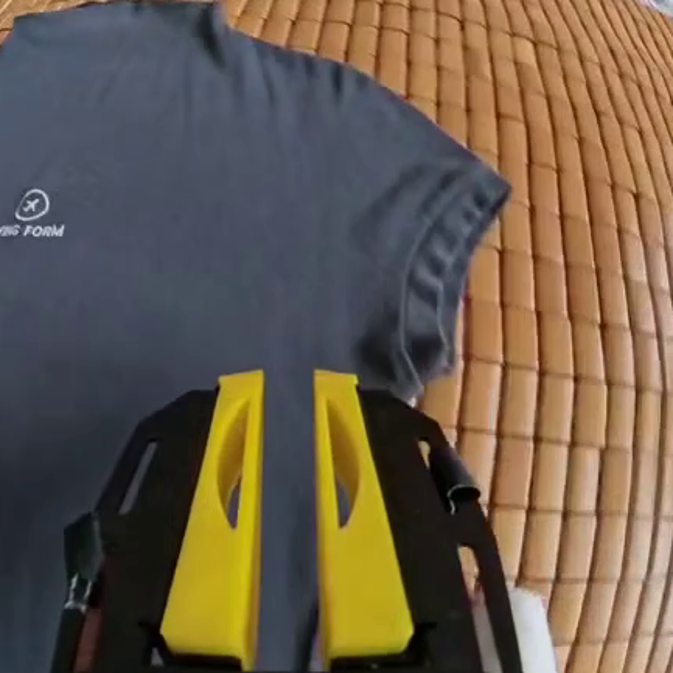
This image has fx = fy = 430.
> what depth is the spot at x=507, y=407 at
In cm, please. Number only.
24.8
> What's the camera depth reading for the spot at x=170, y=282? In cm, please. Number only.
24.8
> Estimate the distance from the camera to the spot at x=376, y=117. In cm, please. Number only.
30.2
> Estimate depth: the spot at x=142, y=199. In cm, please. Number only.
26.4
> Give me the range from the camera to the spot at x=423, y=73. In cm, please. Number only.
32.4
> Depth reading at the spot at x=221, y=73? In cm, please. Number only.
30.1
> How far back from the lens is the spot at x=292, y=373? In cm, please. Number only.
23.9
